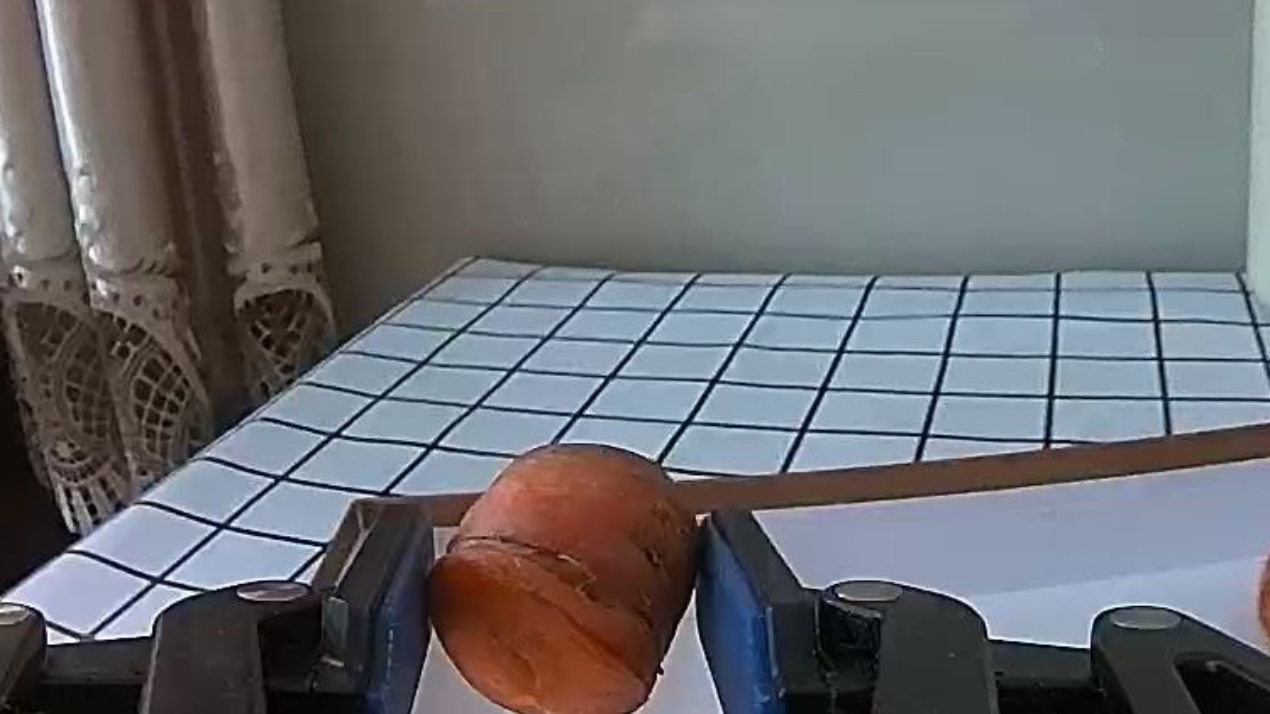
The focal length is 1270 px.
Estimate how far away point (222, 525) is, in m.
0.453
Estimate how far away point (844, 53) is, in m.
0.644
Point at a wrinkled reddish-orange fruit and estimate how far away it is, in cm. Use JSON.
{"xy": [564, 581], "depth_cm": 13.7}
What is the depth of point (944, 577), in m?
0.350
